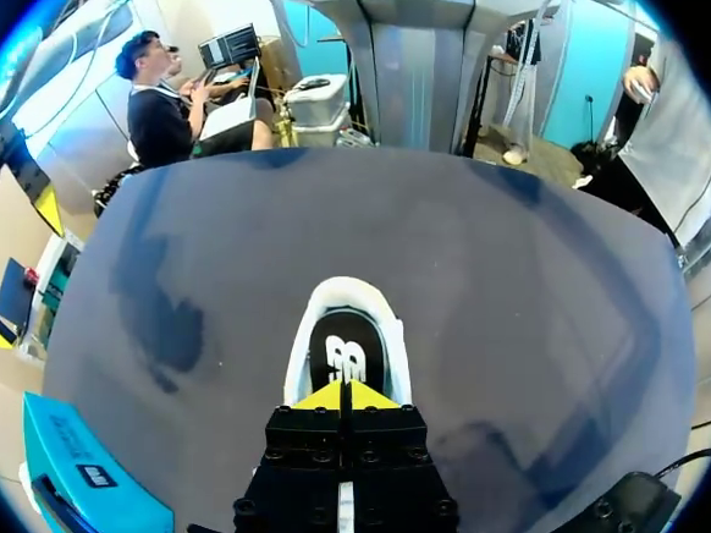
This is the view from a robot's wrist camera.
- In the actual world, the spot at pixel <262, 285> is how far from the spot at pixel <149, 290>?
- 8.8 inches.
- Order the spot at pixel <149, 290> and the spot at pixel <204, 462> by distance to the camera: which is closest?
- The spot at pixel <204, 462>.
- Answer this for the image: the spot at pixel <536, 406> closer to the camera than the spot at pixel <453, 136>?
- Yes.
